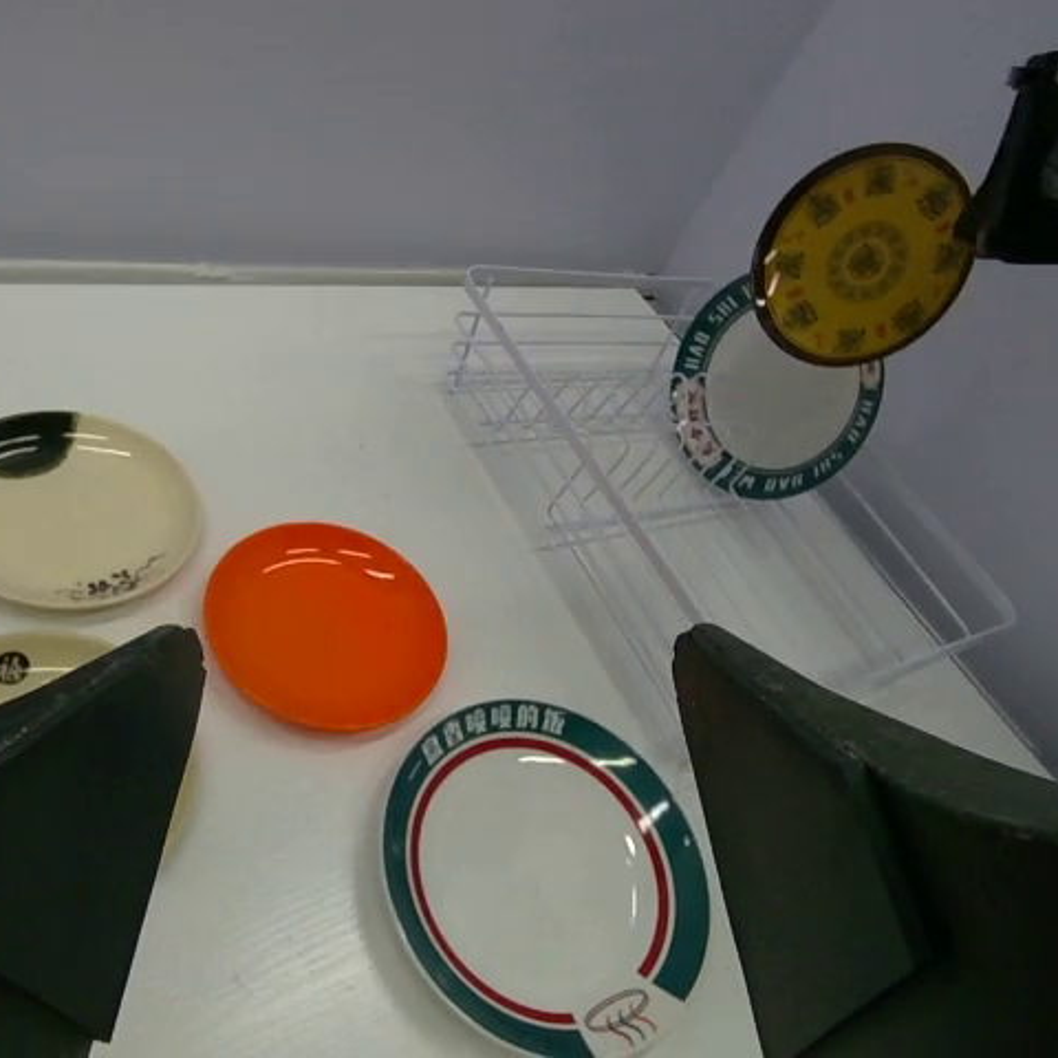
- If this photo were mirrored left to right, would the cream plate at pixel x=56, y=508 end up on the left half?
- No
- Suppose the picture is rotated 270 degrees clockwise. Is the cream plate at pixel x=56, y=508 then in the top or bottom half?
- Bottom
